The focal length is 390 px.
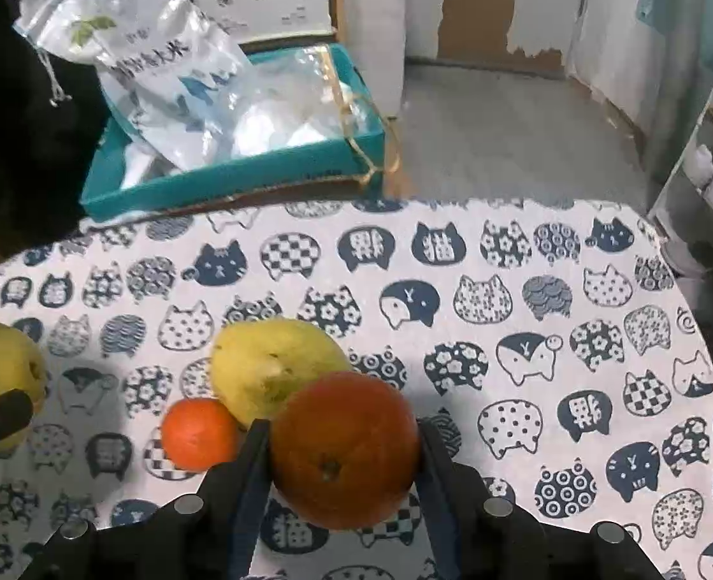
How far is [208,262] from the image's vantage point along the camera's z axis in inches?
10.65

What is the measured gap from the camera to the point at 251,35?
0.522 m

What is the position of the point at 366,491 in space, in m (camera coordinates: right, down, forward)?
(0.003, 0.049, 0.087)

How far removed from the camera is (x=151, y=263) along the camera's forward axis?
26.7 cm

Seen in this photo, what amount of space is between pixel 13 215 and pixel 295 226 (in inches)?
21.61

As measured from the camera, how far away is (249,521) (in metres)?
0.075

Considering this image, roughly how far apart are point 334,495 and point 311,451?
0.013m

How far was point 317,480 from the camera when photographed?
8.7cm

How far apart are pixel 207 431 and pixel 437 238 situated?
0.638 feet

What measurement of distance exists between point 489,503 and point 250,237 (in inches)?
9.59

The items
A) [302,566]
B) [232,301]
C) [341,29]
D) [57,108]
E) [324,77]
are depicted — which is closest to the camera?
[302,566]

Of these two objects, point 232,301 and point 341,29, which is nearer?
point 232,301

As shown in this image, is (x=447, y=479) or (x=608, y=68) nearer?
(x=447, y=479)

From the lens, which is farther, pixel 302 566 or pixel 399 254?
pixel 399 254

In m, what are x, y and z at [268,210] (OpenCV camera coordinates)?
(-0.064, -0.060, 0.283)

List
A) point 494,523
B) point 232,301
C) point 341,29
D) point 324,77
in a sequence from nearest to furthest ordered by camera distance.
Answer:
point 494,523 < point 232,301 < point 324,77 < point 341,29

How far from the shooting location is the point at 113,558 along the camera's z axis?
0.053m

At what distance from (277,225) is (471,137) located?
95.0cm

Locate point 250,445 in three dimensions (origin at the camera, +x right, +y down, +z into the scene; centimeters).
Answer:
(-2.8, 4.1, 9.5)

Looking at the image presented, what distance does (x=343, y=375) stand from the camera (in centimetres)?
11.3

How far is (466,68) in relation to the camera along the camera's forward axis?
135.9 cm

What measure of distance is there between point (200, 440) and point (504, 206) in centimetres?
26.2

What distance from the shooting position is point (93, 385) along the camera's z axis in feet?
0.740
